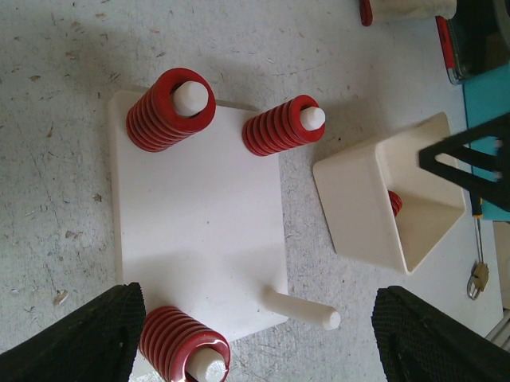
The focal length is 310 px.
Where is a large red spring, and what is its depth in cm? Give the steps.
Pixel: (276, 130)
Opposite edges: (275, 107), (289, 148)
Size in the image = sqrt((289 - 275)^2 + (148 - 107)^2) = 43 px
True size: about 2.8 cm
Depth = focal length * true size / size in the image = 310 * 2.8 / 43 = 20.2 cm
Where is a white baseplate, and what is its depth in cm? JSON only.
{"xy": [199, 218], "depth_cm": 20.2}
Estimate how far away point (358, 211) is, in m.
0.26
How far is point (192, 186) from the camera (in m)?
0.20
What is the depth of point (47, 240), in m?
0.16
